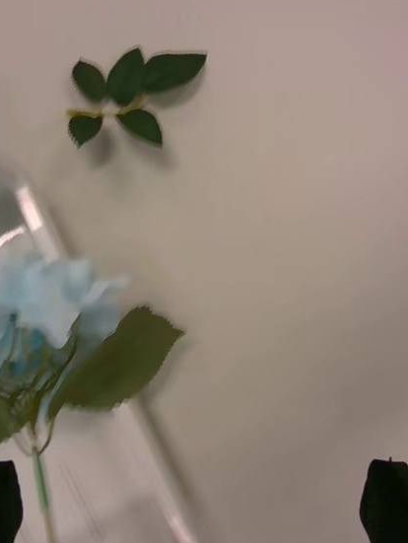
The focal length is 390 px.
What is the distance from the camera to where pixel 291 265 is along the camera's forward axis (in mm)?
366

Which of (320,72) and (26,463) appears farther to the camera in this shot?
(320,72)

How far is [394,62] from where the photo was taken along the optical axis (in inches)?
16.01

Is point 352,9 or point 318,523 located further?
point 352,9

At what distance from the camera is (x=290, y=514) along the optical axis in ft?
1.13

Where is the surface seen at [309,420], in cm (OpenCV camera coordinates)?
(9.8, 13.8, 35.6)

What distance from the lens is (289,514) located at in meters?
0.34

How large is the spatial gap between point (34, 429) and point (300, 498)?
242mm

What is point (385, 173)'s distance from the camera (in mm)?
393

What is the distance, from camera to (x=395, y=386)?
1.226ft

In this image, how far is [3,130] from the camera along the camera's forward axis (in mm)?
333

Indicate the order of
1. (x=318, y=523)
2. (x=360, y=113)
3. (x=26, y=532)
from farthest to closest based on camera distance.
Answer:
1. (x=360, y=113)
2. (x=318, y=523)
3. (x=26, y=532)

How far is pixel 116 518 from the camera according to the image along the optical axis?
311 mm

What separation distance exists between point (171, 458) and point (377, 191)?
0.32 meters

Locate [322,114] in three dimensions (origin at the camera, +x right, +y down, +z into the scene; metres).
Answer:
(0.117, -0.155, 0.387)

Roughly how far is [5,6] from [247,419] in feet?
1.41

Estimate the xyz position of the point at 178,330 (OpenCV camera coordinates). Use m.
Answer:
(-0.020, 0.048, 0.312)

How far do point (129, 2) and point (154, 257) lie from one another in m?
0.24

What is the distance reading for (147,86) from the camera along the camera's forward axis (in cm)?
35.1

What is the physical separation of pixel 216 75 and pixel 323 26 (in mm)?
128

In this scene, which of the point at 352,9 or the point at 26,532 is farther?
the point at 352,9

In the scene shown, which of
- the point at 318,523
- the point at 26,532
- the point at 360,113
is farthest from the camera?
the point at 360,113

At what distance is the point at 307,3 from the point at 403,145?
173mm
